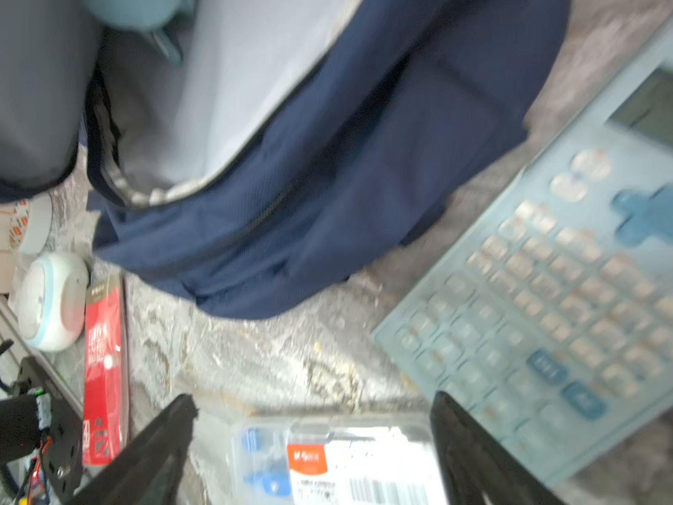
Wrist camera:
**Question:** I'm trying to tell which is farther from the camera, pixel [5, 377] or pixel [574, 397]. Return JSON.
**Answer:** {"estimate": "pixel [5, 377]"}

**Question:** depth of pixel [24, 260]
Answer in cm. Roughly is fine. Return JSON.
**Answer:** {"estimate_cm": 41}

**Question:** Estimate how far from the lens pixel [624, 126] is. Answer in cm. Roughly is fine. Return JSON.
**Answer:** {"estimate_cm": 11}

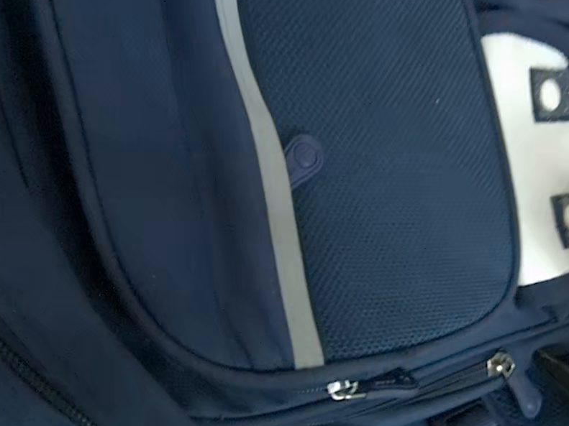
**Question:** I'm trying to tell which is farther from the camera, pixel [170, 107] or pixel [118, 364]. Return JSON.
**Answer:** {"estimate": "pixel [170, 107]"}

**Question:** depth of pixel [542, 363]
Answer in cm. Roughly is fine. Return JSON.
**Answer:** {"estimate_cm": 21}

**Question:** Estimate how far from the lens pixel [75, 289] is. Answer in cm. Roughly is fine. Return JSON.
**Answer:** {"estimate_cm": 13}

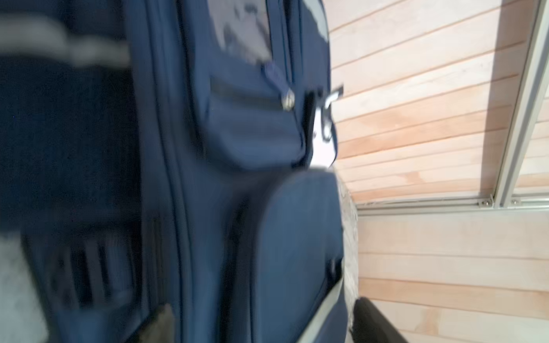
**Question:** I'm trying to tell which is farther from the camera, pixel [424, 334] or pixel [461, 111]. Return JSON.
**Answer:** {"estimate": "pixel [424, 334]"}

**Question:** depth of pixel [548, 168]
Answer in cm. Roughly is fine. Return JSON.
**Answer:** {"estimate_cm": 65}

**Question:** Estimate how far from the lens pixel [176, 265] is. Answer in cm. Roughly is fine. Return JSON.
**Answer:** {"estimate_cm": 11}

